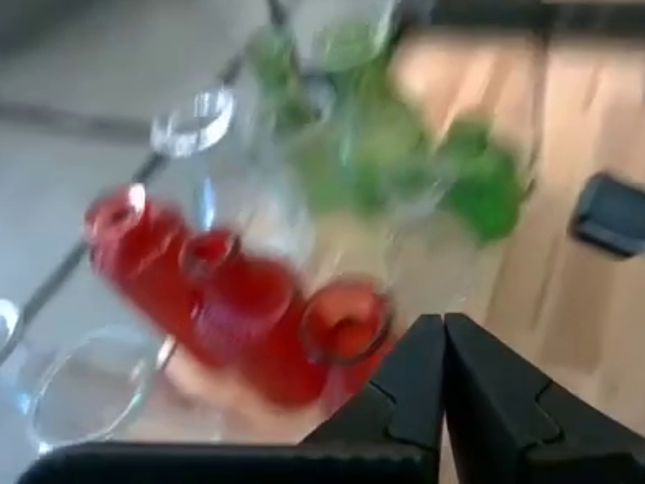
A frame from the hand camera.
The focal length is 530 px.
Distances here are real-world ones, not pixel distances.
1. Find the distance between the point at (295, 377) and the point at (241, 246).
90 millimetres.
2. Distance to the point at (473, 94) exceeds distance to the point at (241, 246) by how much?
271 millimetres.
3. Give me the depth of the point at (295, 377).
301 millimetres.
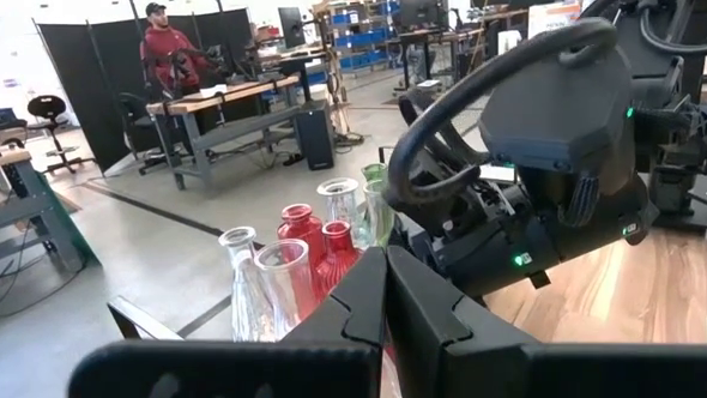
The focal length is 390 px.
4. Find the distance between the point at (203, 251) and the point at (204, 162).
1070 millimetres.
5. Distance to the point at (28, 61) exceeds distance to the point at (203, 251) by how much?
1781 millimetres.
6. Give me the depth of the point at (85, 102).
4247 millimetres.
